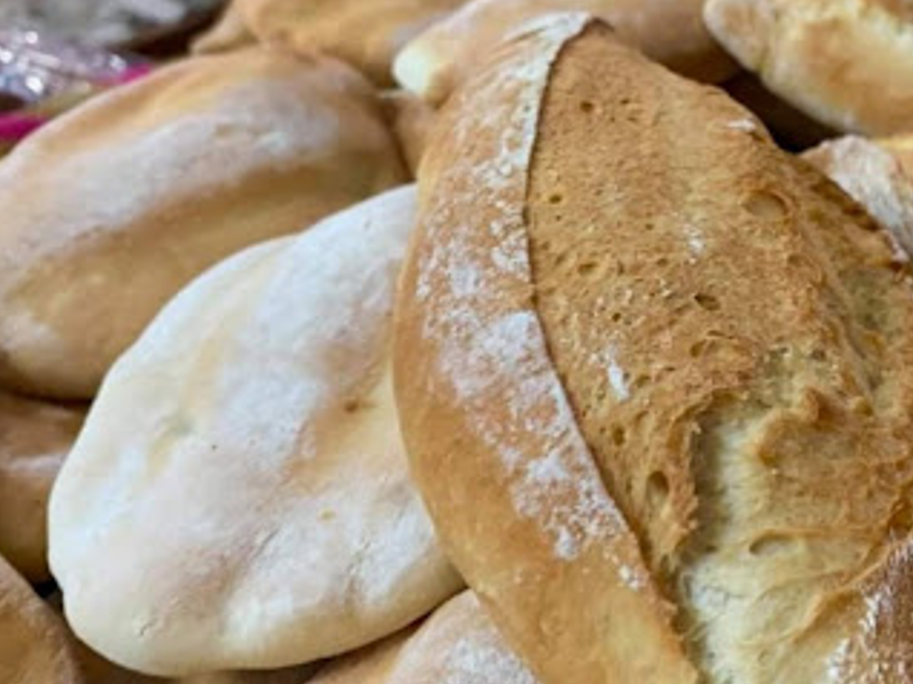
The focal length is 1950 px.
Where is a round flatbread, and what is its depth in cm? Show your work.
Location: (251, 469)
Opposite edges: (165, 671), (371, 199)
Apparent size = √((371 − 165)² + (671 − 199)²) = 515 px
Real size ≈ 12.5 cm
Distance = focal length × real size ÷ apparent size = 1950 × 12.5 ÷ 515 = 47.3 cm
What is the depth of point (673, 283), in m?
0.444
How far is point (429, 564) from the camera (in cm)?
46.6
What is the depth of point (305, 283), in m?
0.495
